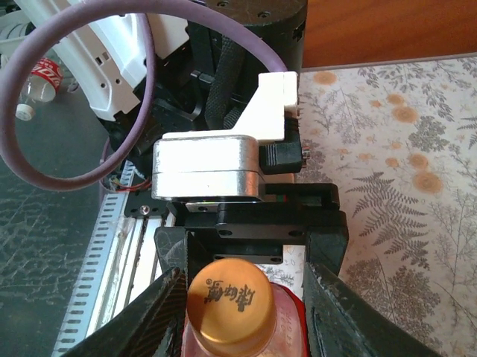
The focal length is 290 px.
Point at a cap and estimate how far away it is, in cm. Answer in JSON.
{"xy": [231, 303], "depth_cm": 8.5}
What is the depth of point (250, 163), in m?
0.104
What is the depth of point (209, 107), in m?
0.182
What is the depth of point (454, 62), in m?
0.578
